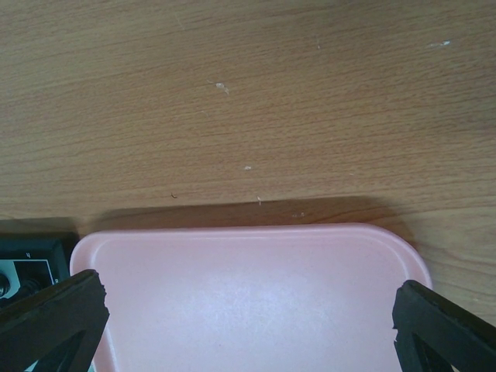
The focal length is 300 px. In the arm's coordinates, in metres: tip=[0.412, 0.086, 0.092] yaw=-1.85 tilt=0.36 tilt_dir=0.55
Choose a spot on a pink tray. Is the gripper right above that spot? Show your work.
Pink tray: pixel (291, 298)
Going straight down, the gripper lands at: (288, 223)
Error right in the image ≈ 0.002 m
Error up in the image ≈ -0.050 m
Image right, in the arm's axes = (cos(yaw), sin(yaw)) = (cos(-1.85), sin(-1.85)) = (-0.276, -0.961)
Image up, in the arm's axes = (-sin(yaw), cos(yaw)) = (0.961, -0.276)
Move = error right × image right + error up × image up = 0.002 × (-0.276, -0.961) + (-0.050) × (0.961, -0.276) = (-0.049, 0.012) m
New position = tip + move = (0.412, 0.086) + (-0.049, 0.012) = (0.363, 0.098) m
Distance to move = √((-0.049)² + 0.012²) = 0.050 m
Lined up (within 0.02 m)? 0.050 ≥ 0.02, so no
